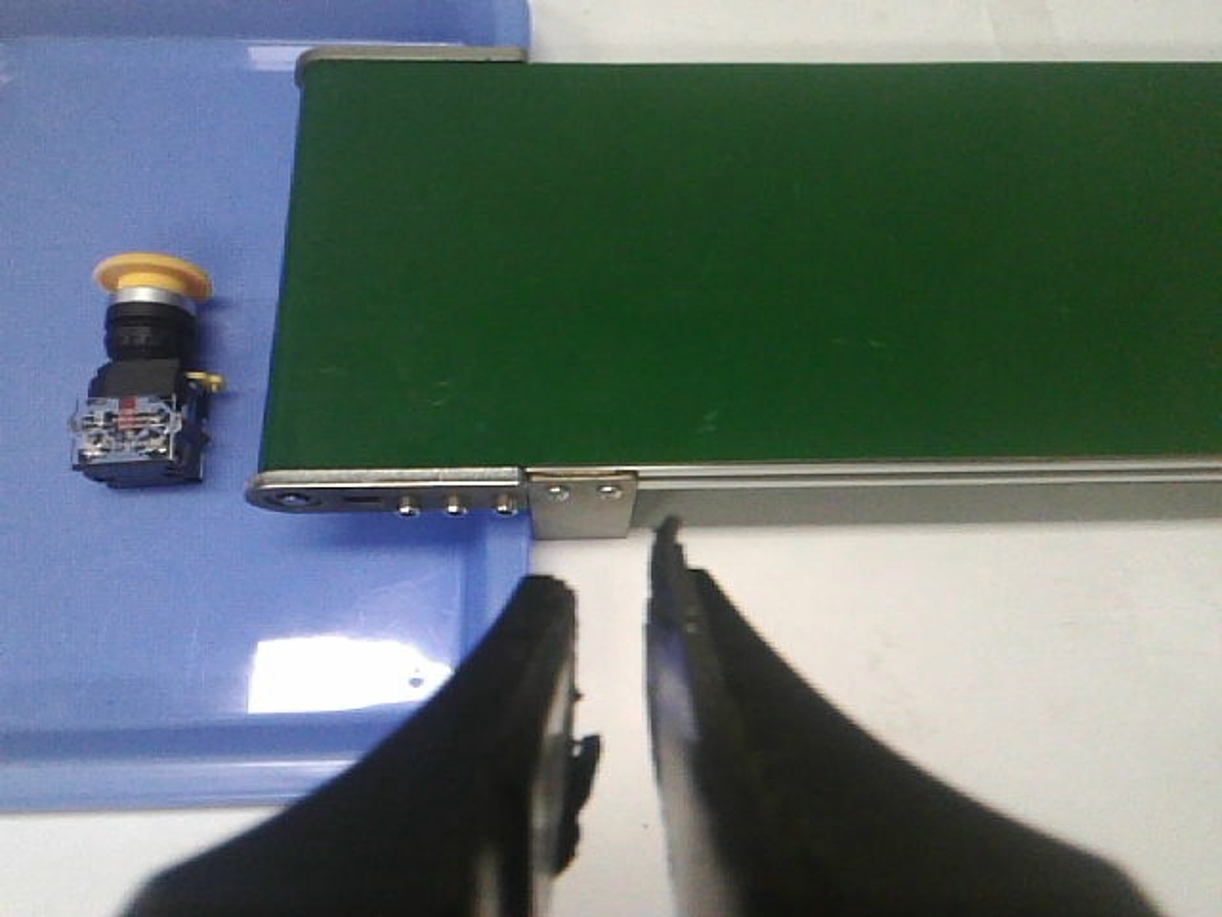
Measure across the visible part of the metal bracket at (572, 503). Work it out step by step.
Actual span: about 3.2 cm
Edges: (529, 503), (632, 503)
Apparent span = 632 - 529 = 103 px
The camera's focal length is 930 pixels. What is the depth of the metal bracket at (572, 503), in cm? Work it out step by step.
Depth = focal length * actual span / apparent span = 930 * 3.2 / 103 = 28.9 cm
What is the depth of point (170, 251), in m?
0.37
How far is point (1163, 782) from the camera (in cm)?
32.1
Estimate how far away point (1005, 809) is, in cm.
31.5
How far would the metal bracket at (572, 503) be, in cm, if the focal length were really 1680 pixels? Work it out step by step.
Depth = focal length * actual span / apparent span = 1680 * 3.2 / 103 = 52.2 cm
